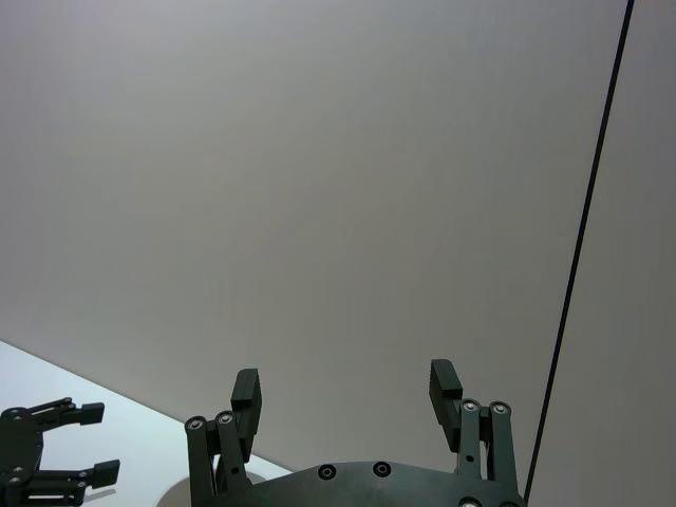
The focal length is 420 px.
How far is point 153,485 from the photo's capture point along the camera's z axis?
0.453 m

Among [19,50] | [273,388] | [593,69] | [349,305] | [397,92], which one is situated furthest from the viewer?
[19,50]

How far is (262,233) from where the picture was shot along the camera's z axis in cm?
47.8

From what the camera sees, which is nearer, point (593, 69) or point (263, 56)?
point (593, 69)

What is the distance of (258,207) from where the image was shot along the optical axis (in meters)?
0.476

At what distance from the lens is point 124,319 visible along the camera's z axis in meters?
0.601

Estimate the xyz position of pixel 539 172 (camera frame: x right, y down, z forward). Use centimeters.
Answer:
(17.0, -6.8, 34.4)

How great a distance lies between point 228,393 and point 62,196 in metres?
0.405

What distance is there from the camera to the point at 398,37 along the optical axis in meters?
0.382

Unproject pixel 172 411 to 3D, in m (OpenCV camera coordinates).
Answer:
(-0.227, 0.220, 0.576)

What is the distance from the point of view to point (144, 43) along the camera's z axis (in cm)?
52.0

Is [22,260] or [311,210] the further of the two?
[22,260]

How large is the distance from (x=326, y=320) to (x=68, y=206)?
464 millimetres

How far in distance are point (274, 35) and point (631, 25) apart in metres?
0.320

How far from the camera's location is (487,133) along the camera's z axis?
0.359 m

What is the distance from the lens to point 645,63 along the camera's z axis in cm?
30.3

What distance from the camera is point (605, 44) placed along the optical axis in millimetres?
313

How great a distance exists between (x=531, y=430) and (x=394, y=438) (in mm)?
134

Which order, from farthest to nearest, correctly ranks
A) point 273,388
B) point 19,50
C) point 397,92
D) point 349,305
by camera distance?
point 19,50
point 273,388
point 349,305
point 397,92

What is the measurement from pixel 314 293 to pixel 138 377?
33.0 centimetres

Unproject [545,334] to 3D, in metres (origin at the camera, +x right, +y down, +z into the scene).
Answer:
(0.181, 0.069, 0.355)

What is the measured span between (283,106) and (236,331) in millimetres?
270

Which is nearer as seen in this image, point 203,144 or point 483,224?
point 483,224
